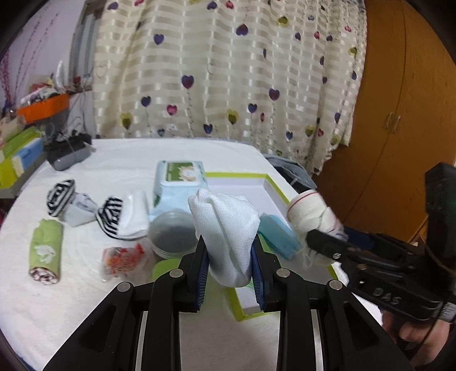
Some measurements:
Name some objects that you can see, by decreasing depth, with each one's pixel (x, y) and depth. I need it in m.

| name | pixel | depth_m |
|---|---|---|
| blue wet wipes pack | [277, 234] | 0.264 |
| clear plastic container | [172, 234] | 0.198 |
| red candy bag | [116, 261] | 0.175 |

